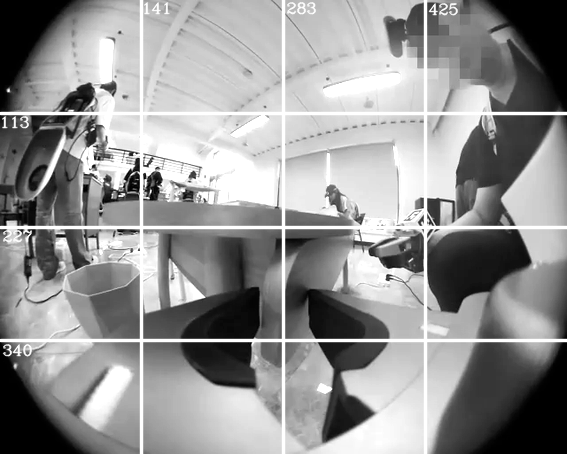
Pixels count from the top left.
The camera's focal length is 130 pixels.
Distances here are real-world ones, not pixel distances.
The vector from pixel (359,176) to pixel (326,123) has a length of 5.1 feet.
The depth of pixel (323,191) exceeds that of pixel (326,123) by 2.8 feet.
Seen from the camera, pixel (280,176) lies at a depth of 14.8 feet.
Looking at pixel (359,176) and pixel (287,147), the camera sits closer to pixel (359,176).
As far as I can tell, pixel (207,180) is 25.1 feet from the camera.
